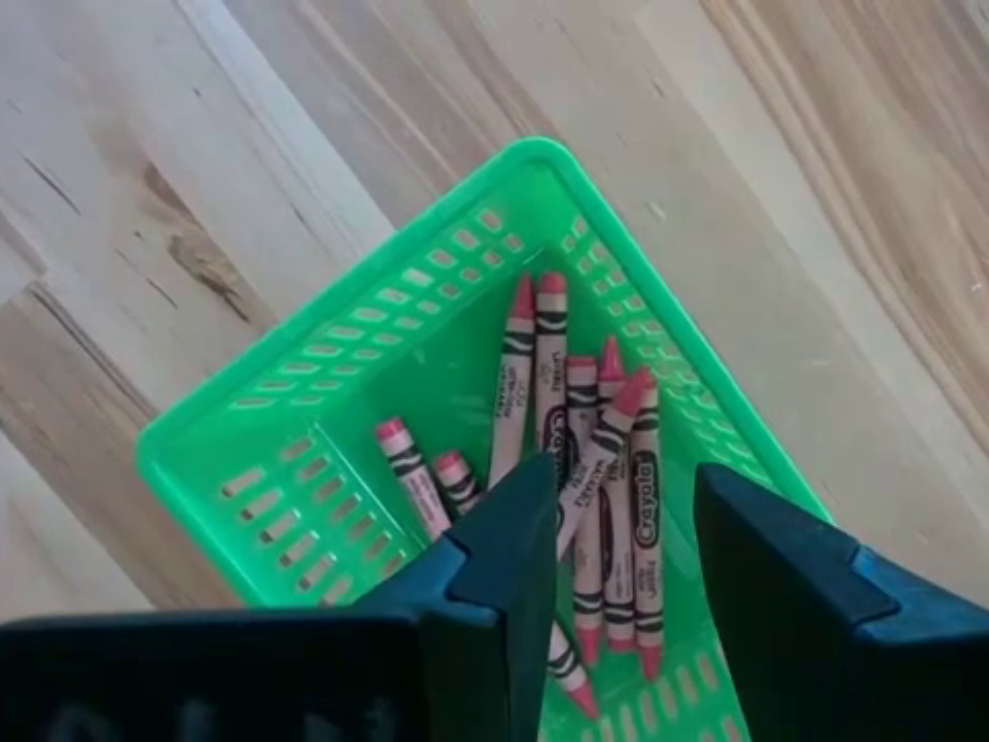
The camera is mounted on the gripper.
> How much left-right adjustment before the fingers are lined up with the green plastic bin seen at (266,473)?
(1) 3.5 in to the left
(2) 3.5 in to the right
1
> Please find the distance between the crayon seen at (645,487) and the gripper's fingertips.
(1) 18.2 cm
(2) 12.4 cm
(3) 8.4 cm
3
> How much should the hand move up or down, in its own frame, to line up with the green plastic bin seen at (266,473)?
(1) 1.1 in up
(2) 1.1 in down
2
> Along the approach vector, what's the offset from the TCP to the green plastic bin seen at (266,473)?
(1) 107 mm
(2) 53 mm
2
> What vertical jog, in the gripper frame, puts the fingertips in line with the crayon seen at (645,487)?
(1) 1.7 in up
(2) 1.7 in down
2
